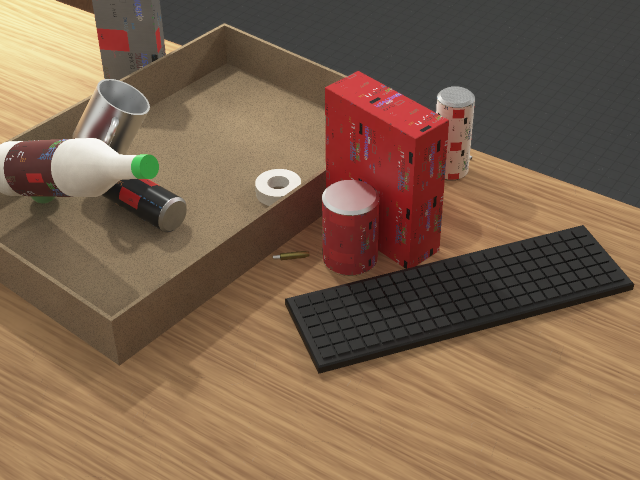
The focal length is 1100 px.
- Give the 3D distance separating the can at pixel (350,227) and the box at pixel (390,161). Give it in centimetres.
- approx. 10 cm
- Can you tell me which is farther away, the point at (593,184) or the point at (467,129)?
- the point at (593,184)
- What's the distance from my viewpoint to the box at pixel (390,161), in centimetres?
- approx. 139 cm
